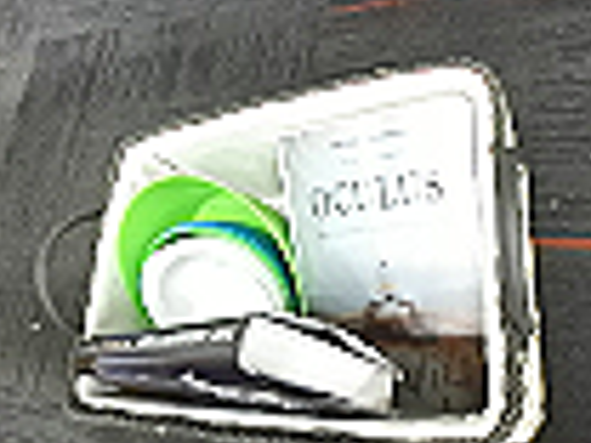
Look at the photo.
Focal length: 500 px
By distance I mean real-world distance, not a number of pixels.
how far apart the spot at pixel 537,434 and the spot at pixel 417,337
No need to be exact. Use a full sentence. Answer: The vector from the spot at pixel 537,434 to the spot at pixel 417,337 has a length of 6 inches.
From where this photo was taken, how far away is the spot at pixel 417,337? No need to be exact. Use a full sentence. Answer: The z-distance from the camera to the spot at pixel 417,337 is 16 inches.
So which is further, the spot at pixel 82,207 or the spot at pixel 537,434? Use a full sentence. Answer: Between the spot at pixel 82,207 and the spot at pixel 537,434, the greater distance from the camera belongs to the spot at pixel 82,207.
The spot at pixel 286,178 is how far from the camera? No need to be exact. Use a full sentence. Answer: The camera is separated from the spot at pixel 286,178 by 18 inches.
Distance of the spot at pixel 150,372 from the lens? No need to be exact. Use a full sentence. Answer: The depth of the spot at pixel 150,372 is 15 inches.
